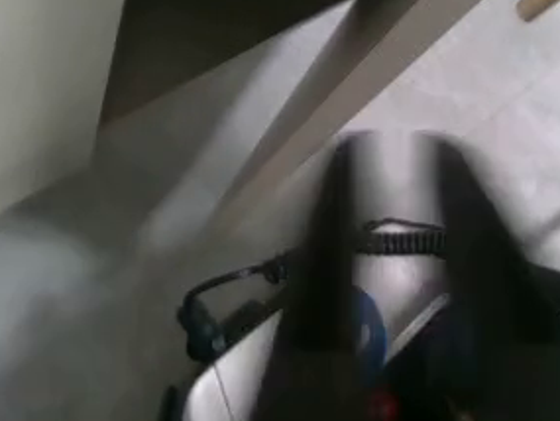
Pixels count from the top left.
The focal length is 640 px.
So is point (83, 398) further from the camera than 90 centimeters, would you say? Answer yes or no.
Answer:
no
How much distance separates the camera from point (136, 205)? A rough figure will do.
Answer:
approx. 71 centimeters
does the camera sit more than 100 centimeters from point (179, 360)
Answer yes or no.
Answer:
no
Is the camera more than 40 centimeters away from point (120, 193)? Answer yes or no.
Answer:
yes
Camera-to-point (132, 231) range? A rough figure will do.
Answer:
approx. 70 centimeters
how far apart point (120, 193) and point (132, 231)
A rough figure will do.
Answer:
approx. 4 centimeters
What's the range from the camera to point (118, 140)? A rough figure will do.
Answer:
approx. 71 centimeters
